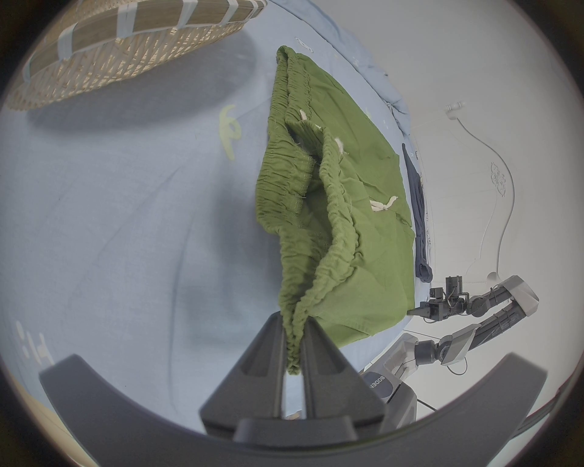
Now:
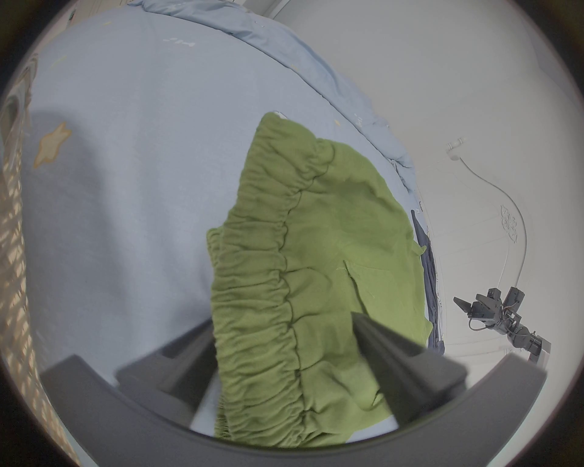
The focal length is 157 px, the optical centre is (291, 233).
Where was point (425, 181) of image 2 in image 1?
[422, 135]
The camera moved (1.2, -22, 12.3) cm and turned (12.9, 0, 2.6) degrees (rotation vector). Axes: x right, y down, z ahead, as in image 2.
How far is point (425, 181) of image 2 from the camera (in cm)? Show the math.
Same point in image 1: (422, 135)
Lens distortion: too large to triangulate
Depth by eye ~ 93.1 cm
